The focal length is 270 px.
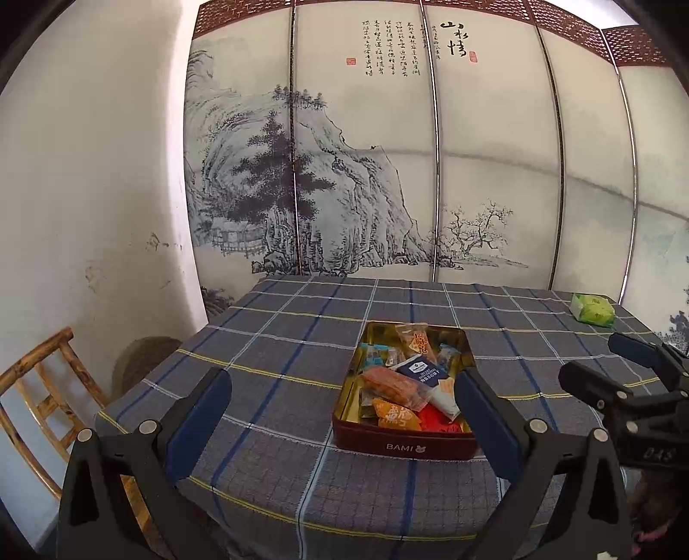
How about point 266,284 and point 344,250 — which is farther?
point 344,250

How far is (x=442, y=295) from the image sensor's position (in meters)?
0.695

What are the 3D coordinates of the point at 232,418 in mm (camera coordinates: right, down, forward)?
(-149, 168, 308)

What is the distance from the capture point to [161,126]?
731 mm

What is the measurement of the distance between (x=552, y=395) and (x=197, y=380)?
0.579 metres

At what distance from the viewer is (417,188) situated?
81.3 cm

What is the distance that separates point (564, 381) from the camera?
111 millimetres

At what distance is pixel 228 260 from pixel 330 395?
0.824 metres

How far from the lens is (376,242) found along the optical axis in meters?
0.903

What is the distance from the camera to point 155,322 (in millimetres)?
892

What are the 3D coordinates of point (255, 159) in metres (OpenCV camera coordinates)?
(-0.314, -0.478, 0.825)

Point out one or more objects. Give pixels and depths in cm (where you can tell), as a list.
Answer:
- green snack packet [591,309]
- bamboo chair [38,387]
- painted folding screen [365,172]: 81.4 cm
- round woven stool [141,358]: 80.8 cm
- orange packet [393,385]: 30.8 cm
- dark red tin [405,446]: 24.6 cm

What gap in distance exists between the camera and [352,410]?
0.326 meters

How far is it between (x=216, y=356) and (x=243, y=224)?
2.062 feet

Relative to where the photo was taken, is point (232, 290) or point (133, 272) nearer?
point (133, 272)

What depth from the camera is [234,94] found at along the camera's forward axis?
725mm

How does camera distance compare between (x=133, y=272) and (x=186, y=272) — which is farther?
(x=186, y=272)

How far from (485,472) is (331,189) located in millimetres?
862
